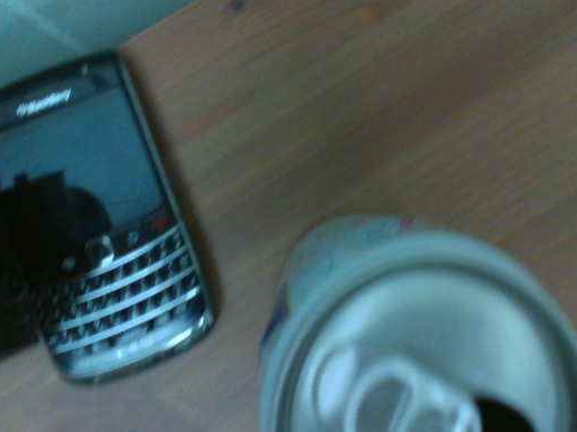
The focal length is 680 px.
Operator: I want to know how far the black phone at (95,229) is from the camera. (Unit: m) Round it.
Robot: Its depth is about 0.24 meters.
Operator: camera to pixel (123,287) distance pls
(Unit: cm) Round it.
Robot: Approximately 24 centimeters.
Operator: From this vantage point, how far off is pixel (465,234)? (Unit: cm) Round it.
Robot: Close to 25 centimeters.
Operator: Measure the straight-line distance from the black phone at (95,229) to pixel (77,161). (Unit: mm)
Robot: They're about 25 millimeters apart.
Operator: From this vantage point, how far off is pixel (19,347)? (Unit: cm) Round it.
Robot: I'd say 22 centimeters.
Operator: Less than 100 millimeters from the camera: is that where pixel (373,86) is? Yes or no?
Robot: no
